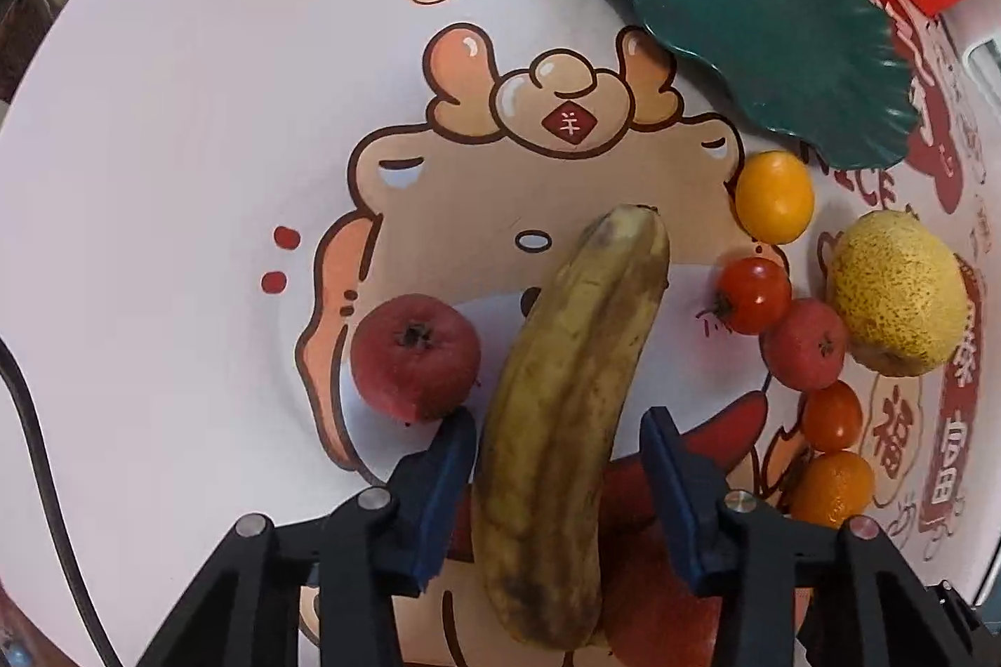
**Question:** For a grab at the centre of this view, which way should the robot correct to get the green plate at (739, 3), left or right?
[1] left [2] right
**Answer:** [2] right

**Question:** In pixel coordinates, is x of the red apple at (416, 358) minus x of the spotted banana at (578, 397) positive or negative?
[1] positive [2] negative
**Answer:** [2] negative

**Question:** With x set to the red apple at (416, 358)'s center column, would img[:, :x] contain the spotted banana at (578, 397)'s center?
[1] no [2] yes
**Answer:** [1] no

